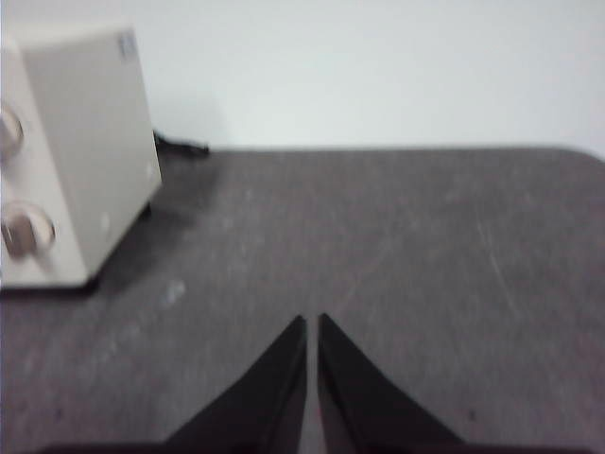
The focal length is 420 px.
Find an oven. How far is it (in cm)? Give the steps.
Position in the image: (66, 161)
Edge pixels: (78, 33), (82, 286)
Size in pixels = sqrt((82 - 78)^2 + (286 - 33)^2) = 253 px
True size: about 18.7 cm
Depth = focal length * true size / size in pixels = 420 * 18.7 / 253 = 31.0 cm
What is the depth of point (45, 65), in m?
0.270
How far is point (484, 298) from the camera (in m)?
0.363
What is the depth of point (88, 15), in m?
0.618
